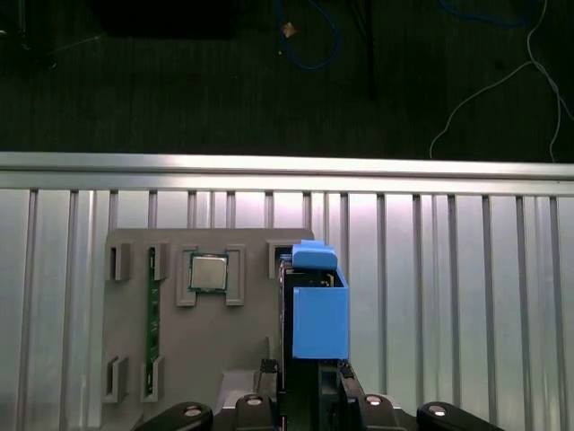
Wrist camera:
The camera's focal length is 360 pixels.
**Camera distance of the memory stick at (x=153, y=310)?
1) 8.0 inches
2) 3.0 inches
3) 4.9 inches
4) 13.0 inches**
4)

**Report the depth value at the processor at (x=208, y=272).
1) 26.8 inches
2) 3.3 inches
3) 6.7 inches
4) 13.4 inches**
4)

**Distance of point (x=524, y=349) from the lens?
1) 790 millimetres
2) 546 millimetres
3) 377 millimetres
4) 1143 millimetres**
3)

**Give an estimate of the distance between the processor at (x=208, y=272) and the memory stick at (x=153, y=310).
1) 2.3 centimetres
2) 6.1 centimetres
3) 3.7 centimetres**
2)

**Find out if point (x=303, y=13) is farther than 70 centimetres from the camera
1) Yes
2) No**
1)

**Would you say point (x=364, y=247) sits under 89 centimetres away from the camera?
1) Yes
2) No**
1)

